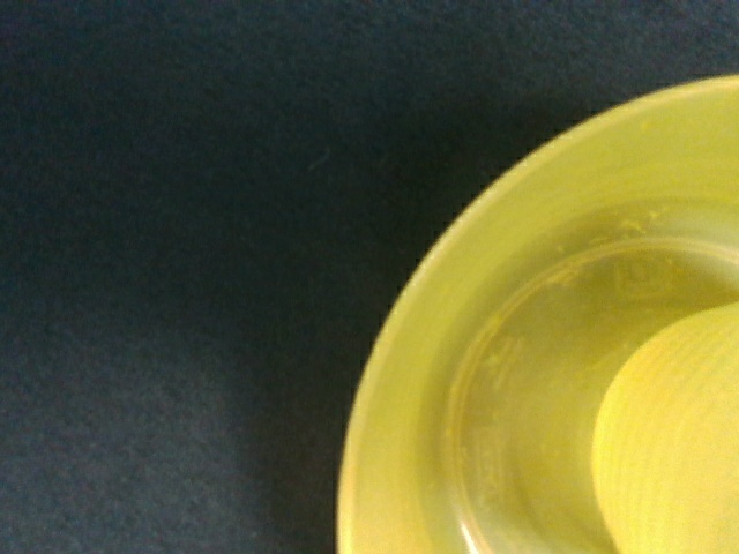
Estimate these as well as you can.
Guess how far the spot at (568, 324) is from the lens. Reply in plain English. Somewhere near 0.138 meters.
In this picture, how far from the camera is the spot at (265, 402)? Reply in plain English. Maybe 0.140 meters.
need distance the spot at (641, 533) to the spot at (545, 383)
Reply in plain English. approx 0.033 meters
